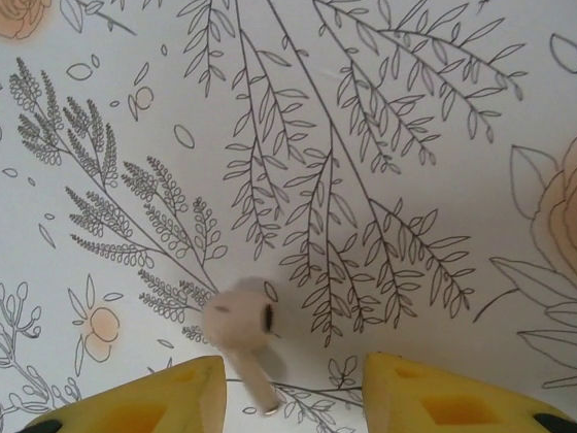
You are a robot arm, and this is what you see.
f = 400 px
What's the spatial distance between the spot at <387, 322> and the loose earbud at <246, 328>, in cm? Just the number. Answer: 3.5
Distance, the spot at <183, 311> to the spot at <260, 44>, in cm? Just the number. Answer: 7.4
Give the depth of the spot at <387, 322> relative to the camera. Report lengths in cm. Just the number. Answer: 9.6
